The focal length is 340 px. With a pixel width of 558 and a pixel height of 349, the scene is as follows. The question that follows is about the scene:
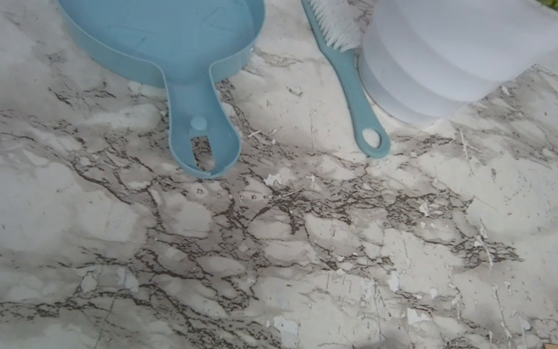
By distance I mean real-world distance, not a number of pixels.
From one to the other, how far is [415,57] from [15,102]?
245 mm

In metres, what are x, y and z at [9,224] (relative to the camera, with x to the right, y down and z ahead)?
(-0.133, 0.024, 0.161)

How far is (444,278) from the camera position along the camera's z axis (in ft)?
0.766

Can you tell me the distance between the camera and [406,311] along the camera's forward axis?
0.212m

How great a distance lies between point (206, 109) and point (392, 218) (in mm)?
146

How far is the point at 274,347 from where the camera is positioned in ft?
0.574

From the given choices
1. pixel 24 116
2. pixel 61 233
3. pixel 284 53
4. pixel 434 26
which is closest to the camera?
pixel 61 233

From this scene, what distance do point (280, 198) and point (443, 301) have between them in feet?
0.418

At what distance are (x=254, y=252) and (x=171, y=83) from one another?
0.115 meters

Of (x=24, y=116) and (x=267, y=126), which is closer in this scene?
(x=24, y=116)

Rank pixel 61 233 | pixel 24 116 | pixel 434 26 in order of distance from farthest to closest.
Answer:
pixel 434 26
pixel 24 116
pixel 61 233

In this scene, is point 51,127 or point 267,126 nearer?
point 51,127

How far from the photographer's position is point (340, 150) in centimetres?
25.6

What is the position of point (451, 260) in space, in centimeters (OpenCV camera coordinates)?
(12.4, 5.9, 24.3)

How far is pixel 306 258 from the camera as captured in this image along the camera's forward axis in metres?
0.206

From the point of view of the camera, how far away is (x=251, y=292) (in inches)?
7.28

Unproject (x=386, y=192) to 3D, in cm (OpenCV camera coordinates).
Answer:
(7.9, 1.4, 25.2)

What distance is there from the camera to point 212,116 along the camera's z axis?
22.0 centimetres

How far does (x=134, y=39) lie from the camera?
22.5cm

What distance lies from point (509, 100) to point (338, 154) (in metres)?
0.229

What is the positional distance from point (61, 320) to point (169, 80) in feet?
0.476

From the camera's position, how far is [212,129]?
0.218 metres
